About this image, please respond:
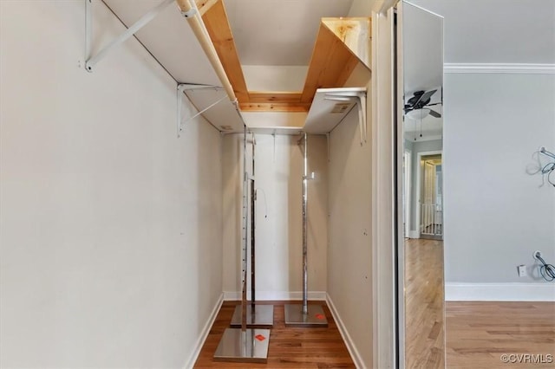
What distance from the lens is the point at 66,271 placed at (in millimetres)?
699

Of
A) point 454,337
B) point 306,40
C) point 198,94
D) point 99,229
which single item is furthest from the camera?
point 306,40

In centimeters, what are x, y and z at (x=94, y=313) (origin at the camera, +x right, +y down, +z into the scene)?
(-63, 45, 81)

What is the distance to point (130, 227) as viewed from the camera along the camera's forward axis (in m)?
1.04

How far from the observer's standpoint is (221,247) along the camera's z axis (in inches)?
115

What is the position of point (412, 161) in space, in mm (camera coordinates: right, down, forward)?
(742, -127, 1292)

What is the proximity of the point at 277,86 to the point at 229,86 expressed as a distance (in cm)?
165

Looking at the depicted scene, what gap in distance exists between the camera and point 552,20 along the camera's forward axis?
1.58m

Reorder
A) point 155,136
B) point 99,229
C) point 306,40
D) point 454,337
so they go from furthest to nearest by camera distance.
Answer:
point 306,40, point 454,337, point 155,136, point 99,229

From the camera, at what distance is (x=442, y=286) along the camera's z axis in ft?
4.08

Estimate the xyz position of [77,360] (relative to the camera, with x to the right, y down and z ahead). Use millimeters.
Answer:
(-628, 554, 737)

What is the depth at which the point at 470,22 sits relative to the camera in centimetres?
169

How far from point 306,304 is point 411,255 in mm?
1770

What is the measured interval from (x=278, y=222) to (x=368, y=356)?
1.71 m

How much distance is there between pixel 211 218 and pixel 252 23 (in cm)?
196

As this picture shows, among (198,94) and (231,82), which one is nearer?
(198,94)

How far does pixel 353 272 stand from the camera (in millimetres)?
1923

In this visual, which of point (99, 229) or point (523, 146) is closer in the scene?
point (99, 229)

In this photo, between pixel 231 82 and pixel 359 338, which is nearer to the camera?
pixel 359 338

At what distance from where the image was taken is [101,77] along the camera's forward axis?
85 cm

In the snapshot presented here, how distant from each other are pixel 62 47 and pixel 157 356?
1.47m

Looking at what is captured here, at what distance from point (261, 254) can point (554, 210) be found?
286 cm

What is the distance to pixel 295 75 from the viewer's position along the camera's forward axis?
3018mm
